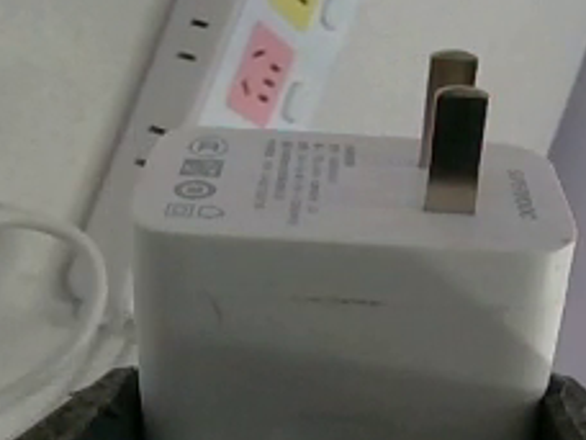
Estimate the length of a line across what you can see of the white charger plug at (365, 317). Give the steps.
True size ≈ 5.2 cm
Endpoints: (137, 317), (561, 317)
Size in pixels = 561 − 137 = 424 px
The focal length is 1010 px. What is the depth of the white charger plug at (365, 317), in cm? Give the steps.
Depth = focal length × true size / size in pixels = 1010 × 5.2 / 424 = 12.4 cm
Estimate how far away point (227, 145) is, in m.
0.135
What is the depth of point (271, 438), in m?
0.131
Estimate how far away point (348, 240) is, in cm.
11.7
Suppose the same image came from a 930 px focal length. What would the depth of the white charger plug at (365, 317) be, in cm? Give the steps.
Depth = focal length × true size / size in pixels = 930 × 5.2 / 424 = 11.4 cm
